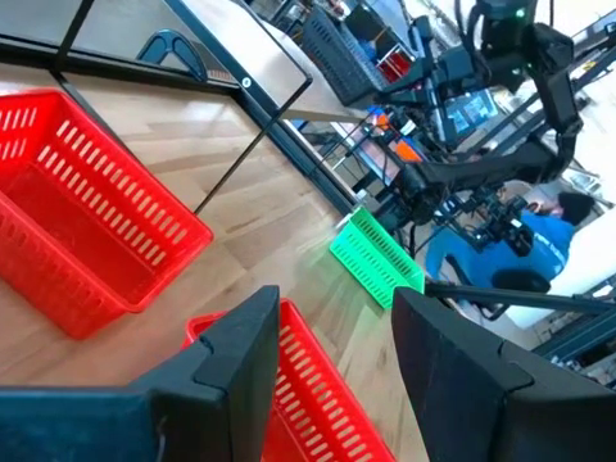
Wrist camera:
How far does the hand have to reach forward to get level with the red basket near <322, 384>?

around 155mm

Before grasping, in my camera's picture, do I need to go up or down to point straight at the red basket near <322, 384>?

down

